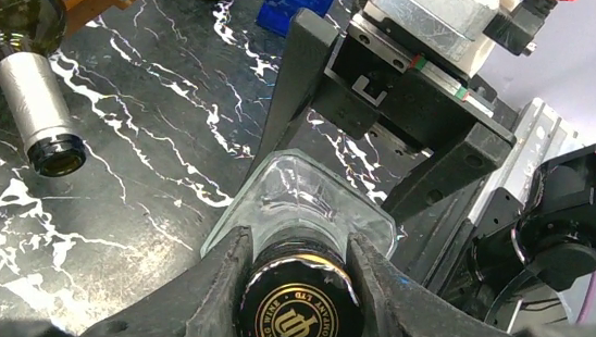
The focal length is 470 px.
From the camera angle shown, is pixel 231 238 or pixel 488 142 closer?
pixel 231 238

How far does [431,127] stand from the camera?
22.3 centimetres

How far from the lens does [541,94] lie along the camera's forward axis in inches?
24.64

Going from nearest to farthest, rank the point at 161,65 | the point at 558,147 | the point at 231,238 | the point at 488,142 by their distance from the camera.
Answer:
the point at 231,238 < the point at 488,142 < the point at 161,65 < the point at 558,147

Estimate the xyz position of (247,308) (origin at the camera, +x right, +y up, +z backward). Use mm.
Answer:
(-11, -31, -103)

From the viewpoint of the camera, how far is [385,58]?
21.1 centimetres

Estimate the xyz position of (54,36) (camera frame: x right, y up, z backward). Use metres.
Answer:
(-0.153, 0.083, -0.301)

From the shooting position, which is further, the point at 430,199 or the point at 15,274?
the point at 15,274

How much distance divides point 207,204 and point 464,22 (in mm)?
257

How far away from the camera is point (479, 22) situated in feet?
0.528

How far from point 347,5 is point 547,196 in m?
0.330

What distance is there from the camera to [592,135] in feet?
2.042

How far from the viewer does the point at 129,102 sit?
39.0 centimetres

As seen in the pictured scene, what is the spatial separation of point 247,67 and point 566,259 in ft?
1.046

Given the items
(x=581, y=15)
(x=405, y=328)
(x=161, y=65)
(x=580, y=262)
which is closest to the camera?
(x=405, y=328)

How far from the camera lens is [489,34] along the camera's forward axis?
0.544ft

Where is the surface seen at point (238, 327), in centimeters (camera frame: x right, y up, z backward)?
(-1.3, -3.6, -10.5)

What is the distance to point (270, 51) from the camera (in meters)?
0.482

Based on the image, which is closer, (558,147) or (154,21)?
(154,21)

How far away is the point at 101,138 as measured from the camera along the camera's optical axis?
0.364 m

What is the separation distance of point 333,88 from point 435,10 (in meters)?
0.080

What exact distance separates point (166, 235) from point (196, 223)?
0.95 inches
